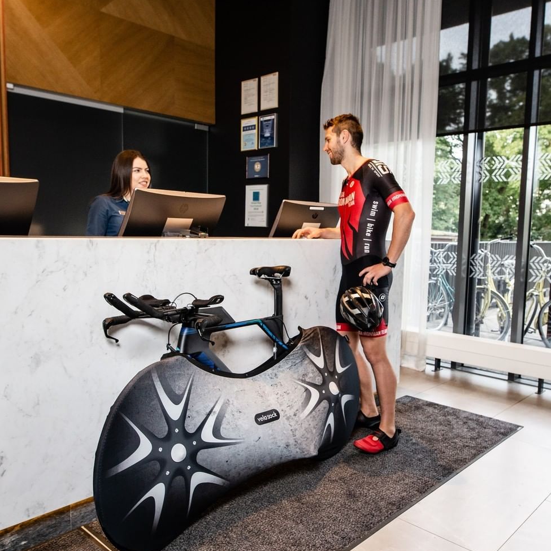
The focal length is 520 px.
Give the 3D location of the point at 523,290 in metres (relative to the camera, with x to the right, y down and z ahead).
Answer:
(1.92, 0.12, 4.08)

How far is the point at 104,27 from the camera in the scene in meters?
4.25

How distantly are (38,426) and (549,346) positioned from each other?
367 centimetres

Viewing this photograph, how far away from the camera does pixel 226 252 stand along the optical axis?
2.30 m

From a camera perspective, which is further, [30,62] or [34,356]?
[30,62]

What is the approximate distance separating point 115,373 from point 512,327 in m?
3.32

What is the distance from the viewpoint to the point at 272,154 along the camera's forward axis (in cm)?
472

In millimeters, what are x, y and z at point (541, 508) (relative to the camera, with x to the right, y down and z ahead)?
(1081, 946, 2124)

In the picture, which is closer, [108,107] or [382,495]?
[382,495]

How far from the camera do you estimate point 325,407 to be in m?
2.22

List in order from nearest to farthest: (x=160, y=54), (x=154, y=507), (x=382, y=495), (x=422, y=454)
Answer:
(x=154, y=507), (x=382, y=495), (x=422, y=454), (x=160, y=54)

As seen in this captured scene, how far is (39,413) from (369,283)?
1539mm

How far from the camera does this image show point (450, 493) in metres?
2.22

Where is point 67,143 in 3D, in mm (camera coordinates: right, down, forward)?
(-1639, -1042, 4117)

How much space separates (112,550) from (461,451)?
1.73 m

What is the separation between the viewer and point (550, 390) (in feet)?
12.5

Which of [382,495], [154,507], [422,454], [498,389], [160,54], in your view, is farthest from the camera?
[160,54]

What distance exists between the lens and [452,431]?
292 centimetres

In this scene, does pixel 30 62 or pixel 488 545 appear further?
pixel 30 62

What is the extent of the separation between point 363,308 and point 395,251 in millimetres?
340

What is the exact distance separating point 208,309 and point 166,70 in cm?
332

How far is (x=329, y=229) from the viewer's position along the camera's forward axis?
2990 millimetres

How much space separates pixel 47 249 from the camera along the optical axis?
1731 mm
